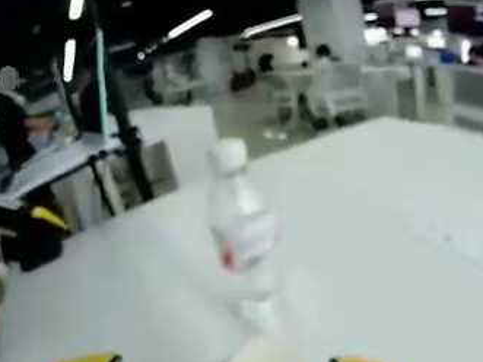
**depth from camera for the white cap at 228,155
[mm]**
243 mm

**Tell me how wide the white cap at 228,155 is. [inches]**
1.2 in

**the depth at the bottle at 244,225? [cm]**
25.5 cm

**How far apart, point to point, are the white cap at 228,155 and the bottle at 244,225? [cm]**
5.9 cm

